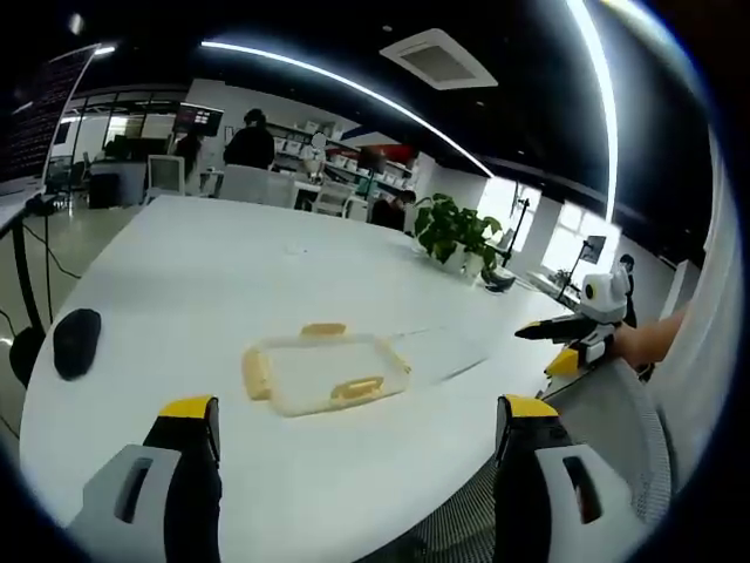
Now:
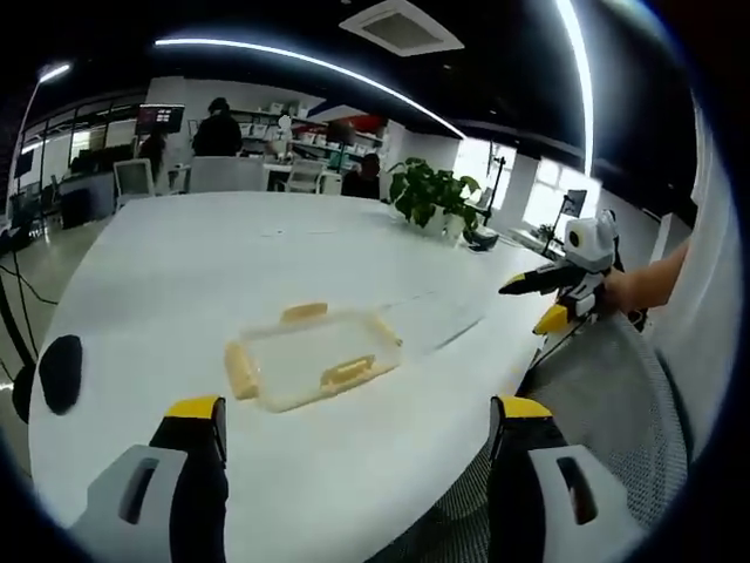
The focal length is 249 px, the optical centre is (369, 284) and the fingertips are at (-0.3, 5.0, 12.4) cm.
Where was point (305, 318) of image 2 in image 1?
[323, 335]
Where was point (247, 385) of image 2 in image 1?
[262, 388]
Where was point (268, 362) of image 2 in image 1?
[284, 370]
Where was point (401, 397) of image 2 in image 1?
[404, 419]
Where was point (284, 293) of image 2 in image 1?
[303, 310]
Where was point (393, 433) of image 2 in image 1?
[393, 451]
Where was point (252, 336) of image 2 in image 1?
[271, 344]
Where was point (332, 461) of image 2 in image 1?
[333, 469]
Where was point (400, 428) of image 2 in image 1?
[400, 447]
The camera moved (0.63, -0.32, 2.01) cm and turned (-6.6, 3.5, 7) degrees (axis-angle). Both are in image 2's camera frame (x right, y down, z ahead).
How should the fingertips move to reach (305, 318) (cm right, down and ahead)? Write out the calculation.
Match in image 1: (323, 335)
Lens distortion: small
With the camera's turn undone = (323, 335) rotated by (6.6, -3.5, -7) degrees = (313, 312)
Disparity in x = 313 - 305 = 8 px, too small to triangulate
Estimated depth ~ 29.7 cm
Right of the camera ~ -7.9 cm
Down from the camera ~ 4.1 cm
From the fingertips = (right, down, depth) - fingertips = (-7.9, 4.1, 29.7) - (-0.3, 5.0, 12.4) = (-7.6, -0.9, 17.3) cm
Between the fingers? no
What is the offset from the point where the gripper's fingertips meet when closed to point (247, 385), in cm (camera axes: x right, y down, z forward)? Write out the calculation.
Match in image 1: (262, 388)
Lens distortion: too large to triangulate
Estimated depth ~ 20.2 cm
Right of the camera ~ -11.5 cm
Down from the camera ~ 9.5 cm
From the fingertips = (right, down, depth) - fingertips = (-11.5, 9.5, 20.2) - (-0.3, 5.0, 12.4) = (-11.2, 4.5, 7.8) cm
Between the fingers? no
